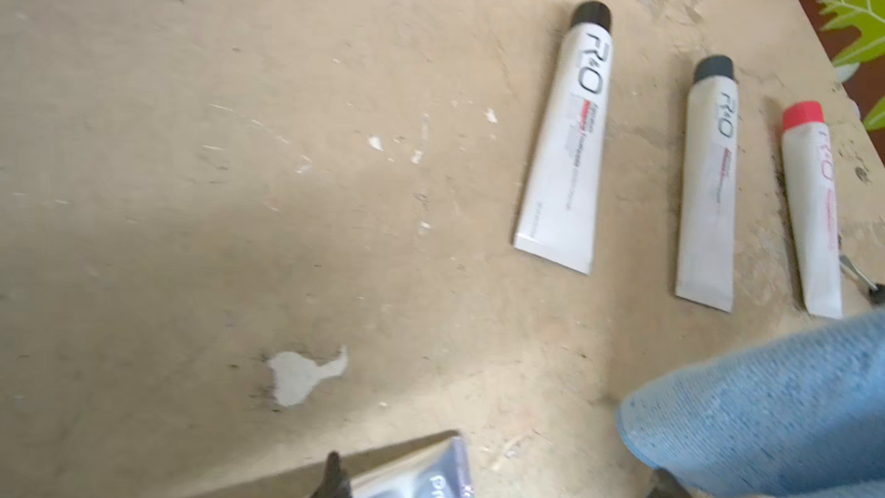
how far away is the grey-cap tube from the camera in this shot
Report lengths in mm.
278 mm

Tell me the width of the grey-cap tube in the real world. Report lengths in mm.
38 mm

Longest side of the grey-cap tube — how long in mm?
172 mm

